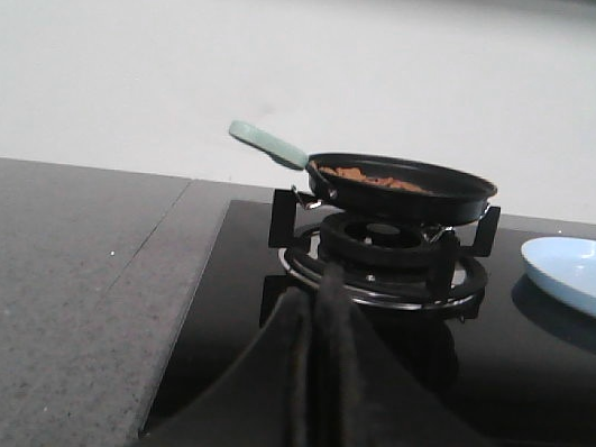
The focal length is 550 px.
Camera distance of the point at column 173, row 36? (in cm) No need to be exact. 69 centimetres
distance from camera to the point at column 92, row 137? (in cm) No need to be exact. 73 centimetres
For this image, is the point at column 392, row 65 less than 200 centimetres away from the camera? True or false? true
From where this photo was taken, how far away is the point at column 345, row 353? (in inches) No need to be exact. 4 inches
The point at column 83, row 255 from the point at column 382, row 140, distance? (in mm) 418 millimetres
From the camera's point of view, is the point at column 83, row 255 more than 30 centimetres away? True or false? true
